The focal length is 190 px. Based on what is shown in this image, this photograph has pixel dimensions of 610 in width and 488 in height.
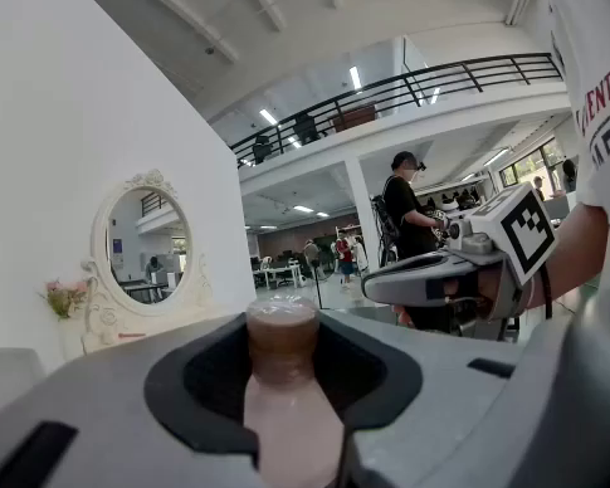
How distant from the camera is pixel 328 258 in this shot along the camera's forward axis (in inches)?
203.02

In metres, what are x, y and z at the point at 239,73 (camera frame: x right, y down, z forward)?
(-1.479, -4.155, 3.363)

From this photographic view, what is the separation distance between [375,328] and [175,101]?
1602 millimetres

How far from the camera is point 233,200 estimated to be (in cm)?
143.9

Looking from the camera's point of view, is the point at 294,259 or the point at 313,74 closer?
the point at 313,74

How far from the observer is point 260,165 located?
340.7cm

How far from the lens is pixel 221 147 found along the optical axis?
1378 mm

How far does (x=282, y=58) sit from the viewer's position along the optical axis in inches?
124.73

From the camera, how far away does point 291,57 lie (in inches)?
123.78

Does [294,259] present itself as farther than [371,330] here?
Yes

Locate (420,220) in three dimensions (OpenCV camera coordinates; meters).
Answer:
(0.844, -0.150, 1.302)

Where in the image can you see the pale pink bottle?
[283, 410]

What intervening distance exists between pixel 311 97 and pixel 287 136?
2215mm

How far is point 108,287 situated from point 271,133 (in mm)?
4061

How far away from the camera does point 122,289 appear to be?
0.586 metres

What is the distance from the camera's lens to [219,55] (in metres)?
2.892

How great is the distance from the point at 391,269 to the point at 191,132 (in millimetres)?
1471

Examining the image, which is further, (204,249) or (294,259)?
(294,259)
